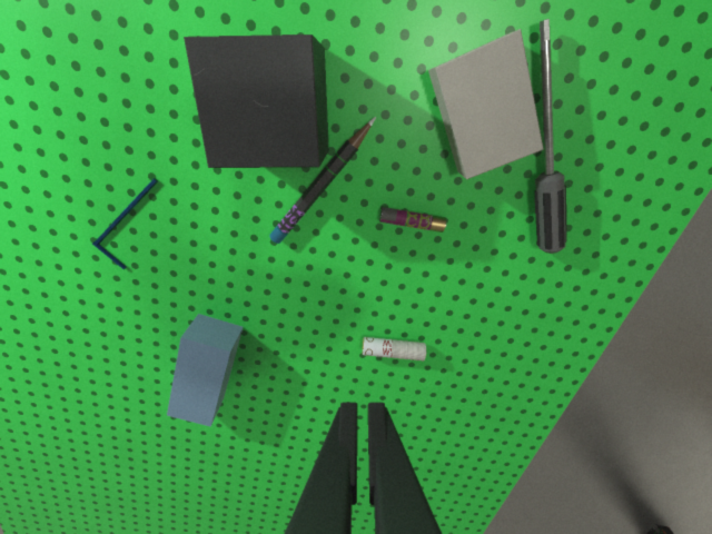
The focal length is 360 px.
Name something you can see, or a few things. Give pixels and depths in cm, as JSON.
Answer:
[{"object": "cube", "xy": [260, 99], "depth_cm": 16.9}, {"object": "pencil", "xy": [319, 184], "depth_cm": 23.4}, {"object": "block", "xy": [487, 106], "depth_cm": 19.8}, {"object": "screwdriver", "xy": [549, 179], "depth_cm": 22.3}, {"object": "battery", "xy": [413, 219], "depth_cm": 24.1}, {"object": "hex key", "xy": [118, 220], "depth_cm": 25.4}]

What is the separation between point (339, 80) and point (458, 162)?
87 millimetres

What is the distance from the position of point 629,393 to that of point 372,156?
1.68 m

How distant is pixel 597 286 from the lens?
0.893ft

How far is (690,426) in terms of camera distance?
148.2 cm

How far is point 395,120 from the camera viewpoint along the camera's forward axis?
8.83 inches

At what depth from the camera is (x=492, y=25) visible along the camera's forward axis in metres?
0.20

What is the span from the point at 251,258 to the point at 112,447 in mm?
268

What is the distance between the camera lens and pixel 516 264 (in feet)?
0.87

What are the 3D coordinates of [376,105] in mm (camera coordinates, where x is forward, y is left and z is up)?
(221, -13, 99)

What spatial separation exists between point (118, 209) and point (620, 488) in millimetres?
2240

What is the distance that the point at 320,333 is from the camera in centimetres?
29.6

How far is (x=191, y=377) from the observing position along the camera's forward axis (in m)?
0.28

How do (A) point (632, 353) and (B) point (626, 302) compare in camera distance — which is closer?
(B) point (626, 302)

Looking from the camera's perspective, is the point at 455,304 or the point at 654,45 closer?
the point at 654,45

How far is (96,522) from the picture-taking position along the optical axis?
1.376 ft

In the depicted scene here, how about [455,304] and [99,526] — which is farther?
[99,526]

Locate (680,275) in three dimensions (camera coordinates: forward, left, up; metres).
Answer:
(1.184, -1.060, -0.027)
